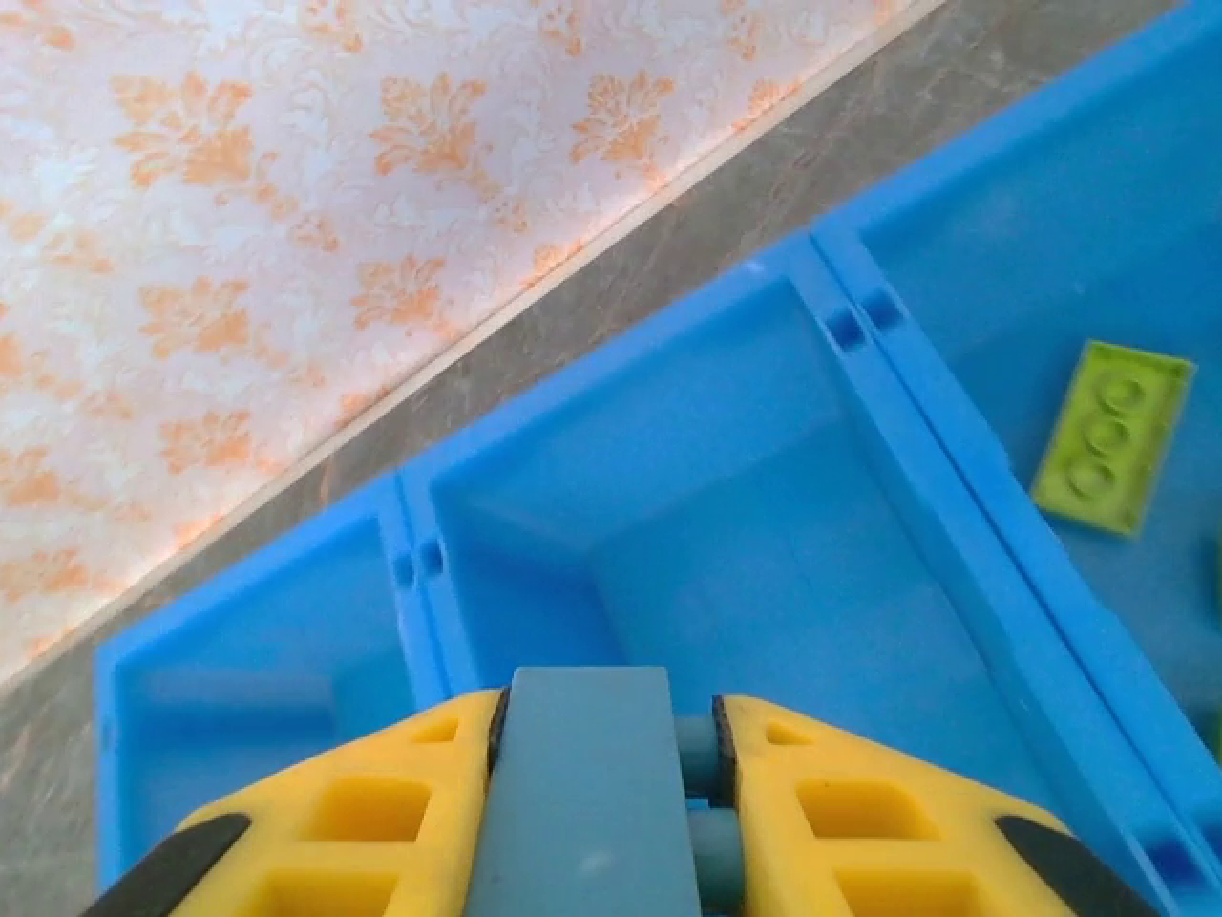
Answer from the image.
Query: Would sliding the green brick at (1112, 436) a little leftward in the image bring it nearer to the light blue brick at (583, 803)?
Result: yes
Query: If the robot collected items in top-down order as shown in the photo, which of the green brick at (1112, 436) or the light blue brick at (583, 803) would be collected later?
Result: the light blue brick
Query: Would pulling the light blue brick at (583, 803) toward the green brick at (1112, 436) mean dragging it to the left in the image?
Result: no
